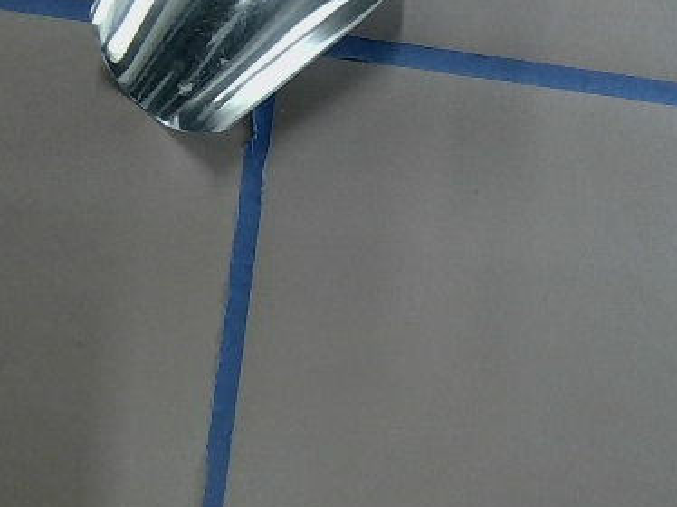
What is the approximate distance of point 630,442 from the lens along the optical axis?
1.229 ft

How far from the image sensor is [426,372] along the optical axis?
1.191 feet

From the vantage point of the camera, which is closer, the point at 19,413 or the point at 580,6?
the point at 19,413

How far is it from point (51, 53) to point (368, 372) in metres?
0.188

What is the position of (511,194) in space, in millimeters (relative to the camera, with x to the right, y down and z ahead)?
(75, -26, 365)

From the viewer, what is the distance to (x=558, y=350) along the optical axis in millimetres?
370

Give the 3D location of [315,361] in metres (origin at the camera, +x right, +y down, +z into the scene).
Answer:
(-0.010, 0.046, 0.357)

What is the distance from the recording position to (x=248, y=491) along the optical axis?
14.00 inches

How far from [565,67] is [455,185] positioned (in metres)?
0.071

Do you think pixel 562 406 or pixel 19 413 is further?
pixel 562 406

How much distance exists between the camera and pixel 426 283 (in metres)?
0.362

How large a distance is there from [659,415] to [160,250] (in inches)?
9.04

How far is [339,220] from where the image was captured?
1.170 ft

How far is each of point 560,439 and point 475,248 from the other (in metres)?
0.091

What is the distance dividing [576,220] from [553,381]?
0.071 meters

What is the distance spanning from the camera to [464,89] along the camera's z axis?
1.185 ft

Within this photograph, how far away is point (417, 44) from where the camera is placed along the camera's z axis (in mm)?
358

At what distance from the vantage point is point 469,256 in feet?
1.193

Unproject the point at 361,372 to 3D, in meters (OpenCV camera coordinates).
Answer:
(0.010, 0.051, 0.360)

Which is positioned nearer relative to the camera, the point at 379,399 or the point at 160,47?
the point at 160,47

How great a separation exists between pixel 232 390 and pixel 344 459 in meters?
0.057
